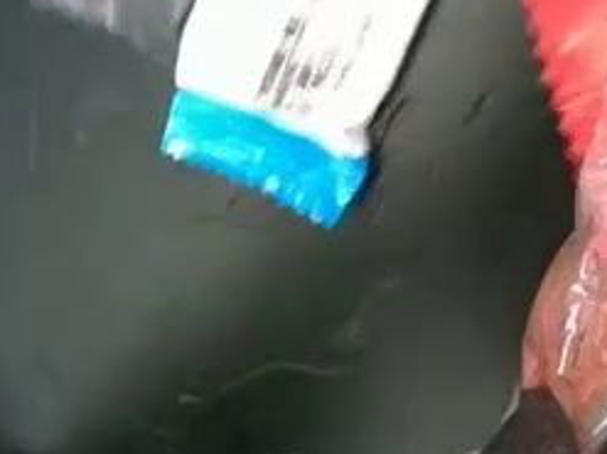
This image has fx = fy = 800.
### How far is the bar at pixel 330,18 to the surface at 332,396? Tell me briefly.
6.6 cm

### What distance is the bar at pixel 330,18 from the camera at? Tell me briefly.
12.0 cm or so.

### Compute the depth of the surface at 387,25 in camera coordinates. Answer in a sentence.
It's 11.9 cm away.

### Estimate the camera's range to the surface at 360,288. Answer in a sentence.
It's about 13.9 cm away.

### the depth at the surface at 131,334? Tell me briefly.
Maybe 15.3 cm.

